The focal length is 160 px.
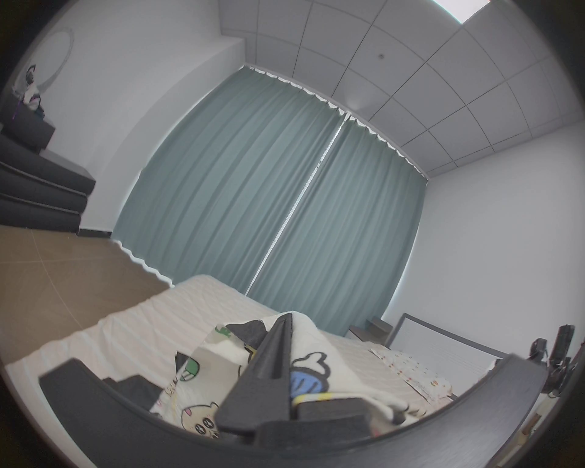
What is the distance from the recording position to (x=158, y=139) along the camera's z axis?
123.0cm

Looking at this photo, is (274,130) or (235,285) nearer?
(235,285)

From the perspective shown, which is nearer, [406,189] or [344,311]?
[344,311]

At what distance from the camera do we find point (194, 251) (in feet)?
4.43

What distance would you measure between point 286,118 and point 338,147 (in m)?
0.69

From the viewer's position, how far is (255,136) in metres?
1.52

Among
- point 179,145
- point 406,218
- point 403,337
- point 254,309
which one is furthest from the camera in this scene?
point 406,218

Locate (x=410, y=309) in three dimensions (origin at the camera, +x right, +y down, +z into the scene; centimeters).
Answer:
(130.2, 82.9, 136.6)

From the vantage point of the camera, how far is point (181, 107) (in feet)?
4.06

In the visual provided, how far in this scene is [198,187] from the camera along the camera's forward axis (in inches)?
54.73

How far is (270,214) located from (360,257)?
1068 millimetres

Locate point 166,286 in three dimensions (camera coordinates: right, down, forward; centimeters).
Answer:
(-121.9, 51.0, 124.3)

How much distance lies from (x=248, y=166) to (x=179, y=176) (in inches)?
28.89

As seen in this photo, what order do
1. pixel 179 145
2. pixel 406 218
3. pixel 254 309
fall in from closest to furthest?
pixel 254 309, pixel 179 145, pixel 406 218

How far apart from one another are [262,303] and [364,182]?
5.640 feet

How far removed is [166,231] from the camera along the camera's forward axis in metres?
1.31

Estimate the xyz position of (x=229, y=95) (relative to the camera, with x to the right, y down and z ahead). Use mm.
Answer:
(-772, -1719, 1483)

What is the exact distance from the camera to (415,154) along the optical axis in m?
1.75

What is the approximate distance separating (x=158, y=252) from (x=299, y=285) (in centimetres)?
144.5

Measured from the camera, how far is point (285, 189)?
1533 millimetres

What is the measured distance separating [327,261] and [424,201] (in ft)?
5.91

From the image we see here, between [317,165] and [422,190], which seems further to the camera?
[422,190]

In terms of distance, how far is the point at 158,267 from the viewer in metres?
1.27
